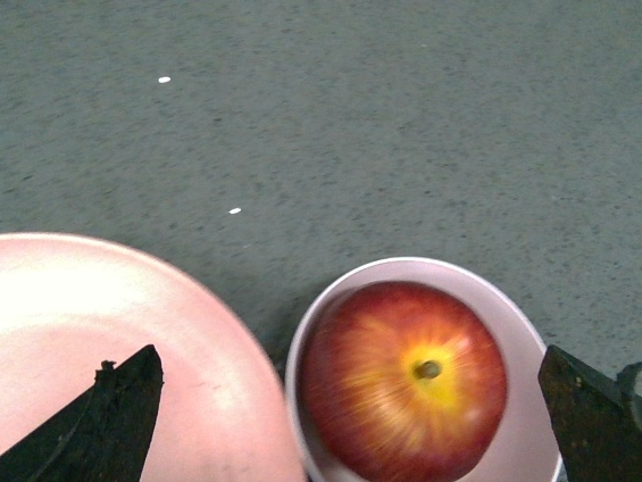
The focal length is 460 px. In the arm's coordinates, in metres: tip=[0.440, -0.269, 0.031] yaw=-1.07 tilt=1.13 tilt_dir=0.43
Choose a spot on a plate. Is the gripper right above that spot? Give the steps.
Plate: pixel (40, 306)
Spot straight below the gripper: (292, 455)
Gap right in the image ≈ -0.115 m
Gap up in the image ≈ 0.062 m
Image right, in the arm's axes = (cos(yaw), sin(yaw)) = (cos(-1.07), sin(-1.07)) = (0.480, -0.877)
Image up, in the arm's axes = (-sin(yaw), cos(yaw)) = (0.877, 0.480)
Move = gap right × image right + gap up × image up = -0.115 × (0.480, -0.877) + 0.062 × (0.877, 0.480) = (-0.001, 0.131) m
Target = tip + move = (0.440, -0.269) + (-0.001, 0.131) = (0.439, -0.138) m
Length of the move = √((-0.001)² + 0.131²) = 0.131 m
Lined up (within 0.02 m)? 0.131 ≥ 0.02, so no
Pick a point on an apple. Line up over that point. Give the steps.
Apple: pixel (403, 375)
Spot straight below the gripper: (292, 455)
Gap right in the image ≈ 0.033 m
Gap up in the image ≈ 0.019 m
Image right, in the arm's axes = (cos(yaw), sin(yaw)) = (cos(-1.07), sin(-1.07)) = (0.480, -0.877)
Image up, in the arm's axes = (-sin(yaw), cos(yaw)) = (0.877, 0.480)
Move = gap right × image right + gap up × image up = 0.033 × (0.480, -0.877) + 0.019 × (0.877, 0.480) = (0.033, -0.020) m
Target = tip + move = (0.440, -0.269) + (0.033, -0.020) = (0.473, -0.289) m
Length of the move = √(0.033² + (-0.020)²) = 0.039 m
Lined up already (within 0.02 m)? 0.039 ≥ 0.02, so no
